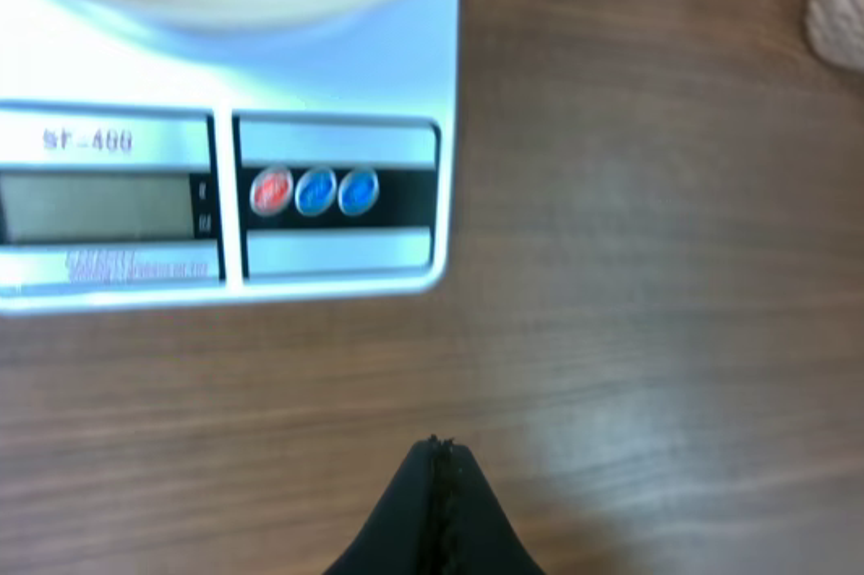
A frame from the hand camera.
How far is the scale located at (x=177, y=167) to the display located at (x=62, y=208)? (Unit: millimeters) Answer: 34
What distance separates the display located at (x=62, y=208) from the camera? (Unit: millimeters) Answer: 154
Across, is the display located at (x=62, y=208) bigger than 50 millimeters? Return a boolean. Answer: false
